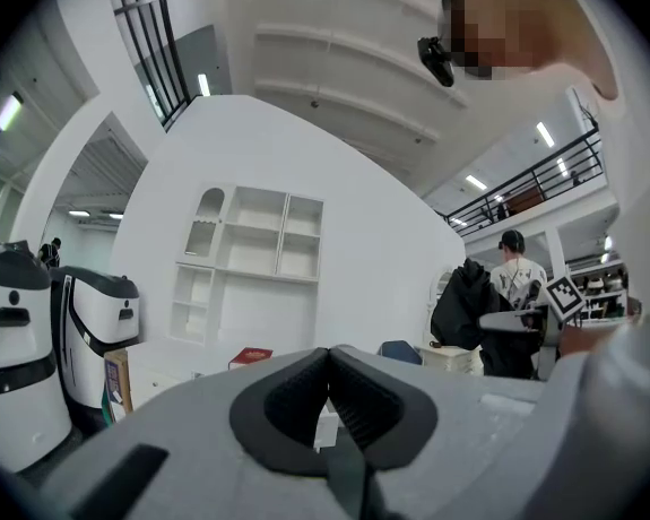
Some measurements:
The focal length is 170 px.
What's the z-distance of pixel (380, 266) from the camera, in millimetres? Depth: 1581 mm.
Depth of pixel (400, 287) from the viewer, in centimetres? 159.0 cm from the camera.
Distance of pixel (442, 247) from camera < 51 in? No.
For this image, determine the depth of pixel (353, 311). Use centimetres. It's about 141.0 cm away.
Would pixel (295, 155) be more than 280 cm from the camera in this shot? No.
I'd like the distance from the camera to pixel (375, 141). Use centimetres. 454.0 cm or so.
